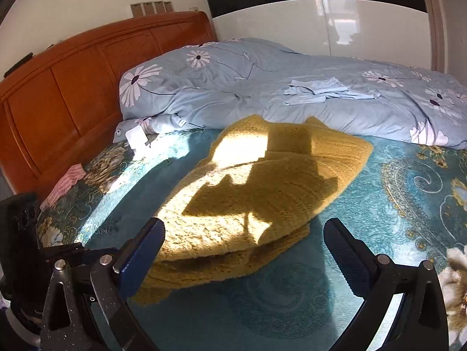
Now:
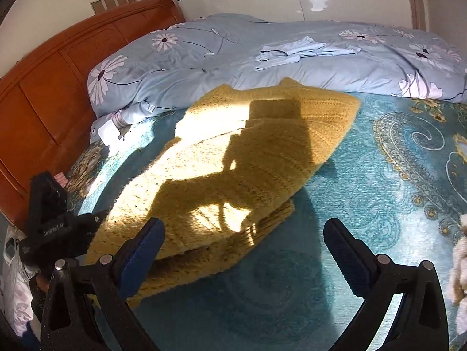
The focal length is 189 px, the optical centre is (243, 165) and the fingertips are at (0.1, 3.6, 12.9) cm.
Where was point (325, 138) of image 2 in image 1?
[340, 176]
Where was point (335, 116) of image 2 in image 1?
[350, 158]
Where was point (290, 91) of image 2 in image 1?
[315, 131]
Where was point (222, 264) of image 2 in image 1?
[247, 270]
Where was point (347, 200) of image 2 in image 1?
[352, 229]
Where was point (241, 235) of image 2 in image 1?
[265, 247]
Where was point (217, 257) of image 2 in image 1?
[244, 262]
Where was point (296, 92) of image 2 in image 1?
[320, 133]
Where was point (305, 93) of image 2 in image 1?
[327, 135]
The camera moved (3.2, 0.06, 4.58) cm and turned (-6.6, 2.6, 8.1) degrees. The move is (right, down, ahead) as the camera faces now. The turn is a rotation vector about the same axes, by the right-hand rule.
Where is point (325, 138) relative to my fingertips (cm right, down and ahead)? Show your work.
Match in image 1: (340, 176)
Lens distortion: too large to triangulate
Depth ≈ 20.8 cm
Right of the camera ≈ 9.8 cm
Down from the camera ≈ -3.2 cm
From the fingertips = (right, down, depth) − fingertips = (9.8, -3.2, 20.8) − (0.1, 3.6, 12.9) = (9.7, -6.8, 7.9) cm
Would closing now pinch that exact spot? no
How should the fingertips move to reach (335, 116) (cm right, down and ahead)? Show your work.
Match in image 1: (350, 158)
Lens distortion: too large to triangulate
Depth ≈ 23.8 cm
Right of the camera ≈ 13.0 cm
Down from the camera ≈ -7.0 cm
From the fingertips = (right, down, depth) − fingertips = (13.0, -7.0, 23.8) − (0.1, 3.6, 12.9) = (12.9, -10.6, 10.9) cm
Would closing now pinch that exact spot? no
